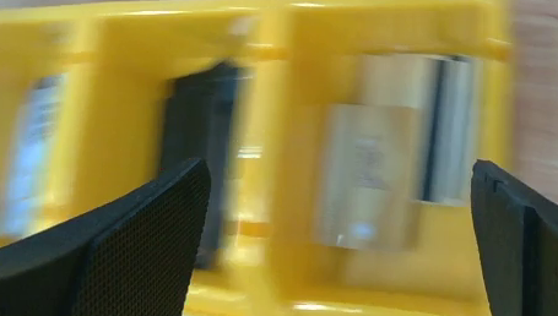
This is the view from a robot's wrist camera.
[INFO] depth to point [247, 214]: 10.5 inches
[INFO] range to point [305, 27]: 11.1 inches
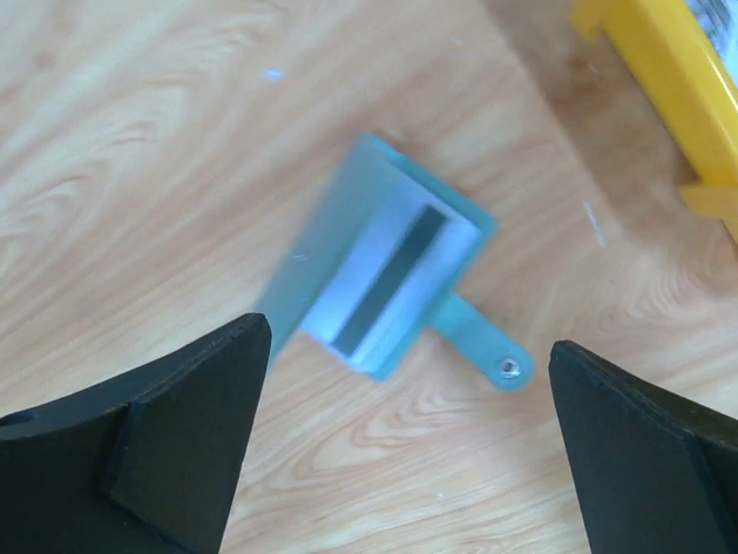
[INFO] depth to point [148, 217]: 11.4 inches
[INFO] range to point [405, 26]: 9.4 inches
